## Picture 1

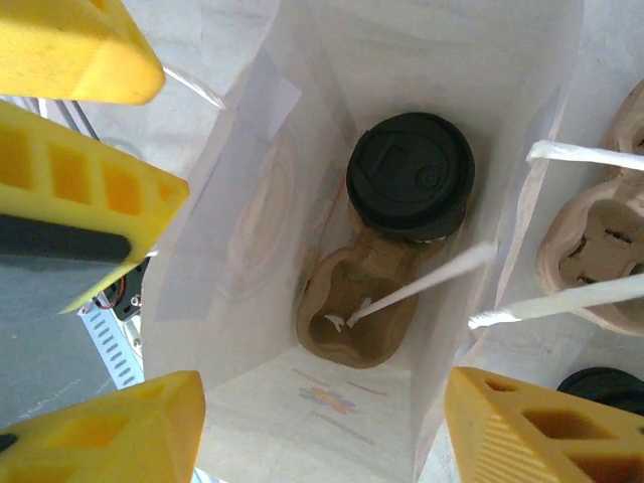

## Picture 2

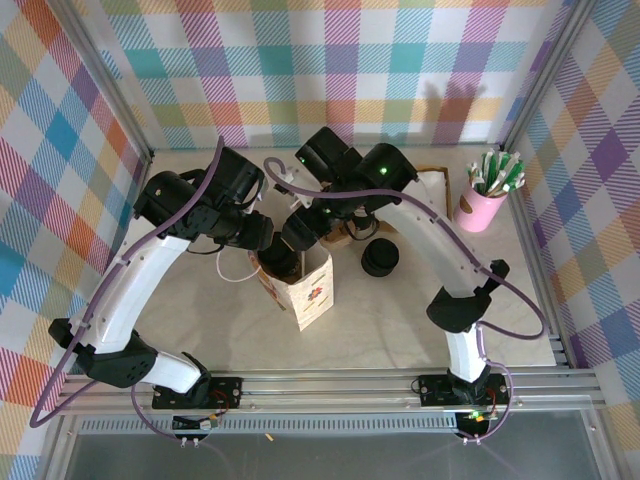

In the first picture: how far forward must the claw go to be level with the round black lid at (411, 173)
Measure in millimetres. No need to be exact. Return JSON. {"answer_mm": 190}
